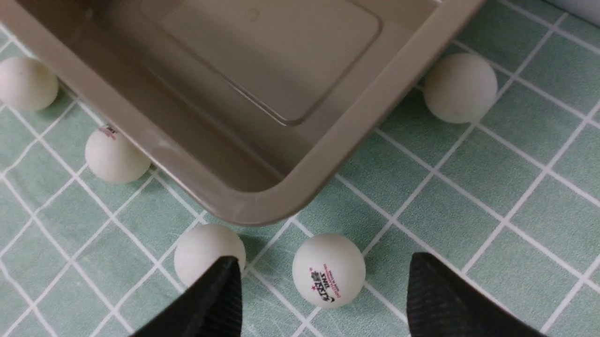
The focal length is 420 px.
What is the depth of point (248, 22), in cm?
30.6
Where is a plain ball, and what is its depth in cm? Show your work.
Pixel: (461, 82)
Endpoints: (460, 53), (460, 122)
Size in pixels = 122 − 53 = 69 px
Real size ≈ 3.9 cm
Depth = focal length × real size / size in pixels = 420 × 3.9 / 69 = 23.7 cm
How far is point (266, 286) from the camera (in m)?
0.252
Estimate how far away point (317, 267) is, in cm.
21.1
